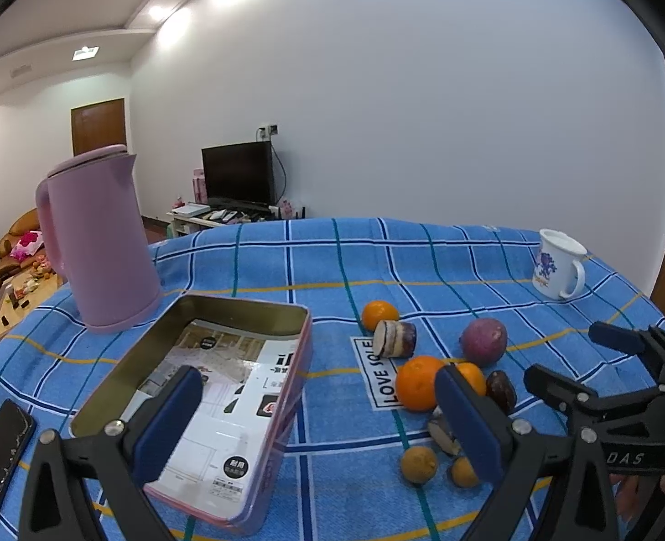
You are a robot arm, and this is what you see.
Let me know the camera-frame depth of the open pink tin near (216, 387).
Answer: Measured from the camera, the open pink tin near (216, 387) is 21.8cm away.
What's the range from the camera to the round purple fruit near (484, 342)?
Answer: The camera depth at the round purple fruit near (484, 342) is 22.8cm.
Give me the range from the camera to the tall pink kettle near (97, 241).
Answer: The z-distance from the camera to the tall pink kettle near (97, 241) is 23.7cm.
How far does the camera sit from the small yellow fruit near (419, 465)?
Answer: From the viewpoint of this photo, the small yellow fruit near (419, 465) is 14.3cm away.
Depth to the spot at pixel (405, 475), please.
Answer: The spot at pixel (405, 475) lies at roughly 14.4cm from the camera.
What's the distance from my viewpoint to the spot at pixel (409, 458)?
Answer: The distance between the lens and the spot at pixel (409, 458) is 15.0cm.
